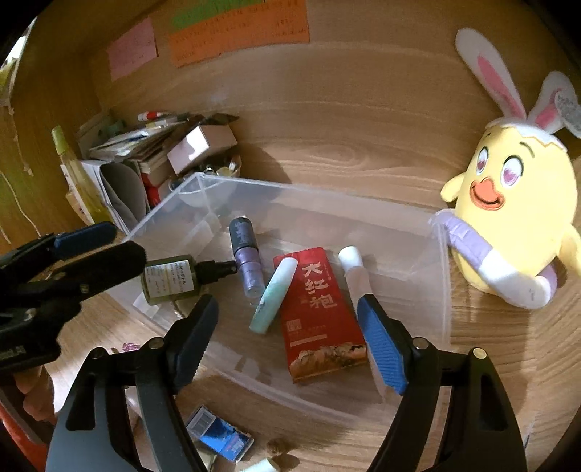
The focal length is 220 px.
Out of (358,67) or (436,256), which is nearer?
(436,256)

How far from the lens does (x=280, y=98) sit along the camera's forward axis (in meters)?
0.241

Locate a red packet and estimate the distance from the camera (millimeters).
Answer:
[320,312], 169 millimeters

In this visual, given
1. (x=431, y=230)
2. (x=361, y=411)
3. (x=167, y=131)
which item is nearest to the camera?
(x=361, y=411)

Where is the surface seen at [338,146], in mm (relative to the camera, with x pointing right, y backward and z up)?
(68, -264, 122)

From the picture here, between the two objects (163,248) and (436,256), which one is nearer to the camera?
(436,256)

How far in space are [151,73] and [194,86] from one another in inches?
4.00

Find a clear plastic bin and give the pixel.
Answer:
(441, 269)

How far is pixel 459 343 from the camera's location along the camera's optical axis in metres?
0.143

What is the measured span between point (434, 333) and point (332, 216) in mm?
132

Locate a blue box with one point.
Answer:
[220, 434]

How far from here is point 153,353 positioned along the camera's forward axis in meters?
0.064

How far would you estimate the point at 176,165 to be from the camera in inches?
10.50

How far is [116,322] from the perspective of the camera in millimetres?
193

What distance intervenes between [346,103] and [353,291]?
208 mm

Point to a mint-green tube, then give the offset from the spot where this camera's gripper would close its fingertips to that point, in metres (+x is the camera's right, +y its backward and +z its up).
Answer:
(274, 294), offset (-0.011, -0.059, -0.008)

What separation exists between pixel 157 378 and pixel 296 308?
13.4 cm

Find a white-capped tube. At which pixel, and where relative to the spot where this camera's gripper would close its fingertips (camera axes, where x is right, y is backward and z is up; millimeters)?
(354, 269), offset (61, -65, 12)

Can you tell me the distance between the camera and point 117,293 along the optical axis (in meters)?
0.128

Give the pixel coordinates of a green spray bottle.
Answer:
(171, 280)

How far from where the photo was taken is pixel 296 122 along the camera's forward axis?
259 mm

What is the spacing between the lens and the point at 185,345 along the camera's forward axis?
7.2 centimetres

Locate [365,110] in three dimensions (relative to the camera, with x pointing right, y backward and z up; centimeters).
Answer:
(9.3, -21.9, 15.3)
